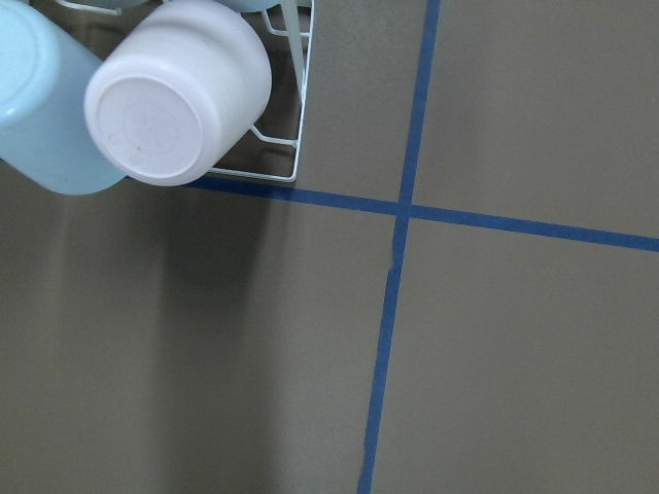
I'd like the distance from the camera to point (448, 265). 14.0 inches.
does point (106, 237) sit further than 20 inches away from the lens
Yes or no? No.
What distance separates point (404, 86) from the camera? 13.9 inches.
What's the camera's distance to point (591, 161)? 14.0 inches.
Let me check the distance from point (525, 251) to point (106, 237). 12.2 inches.
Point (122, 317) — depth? 13.9 inches.
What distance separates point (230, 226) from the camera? 13.9 inches.
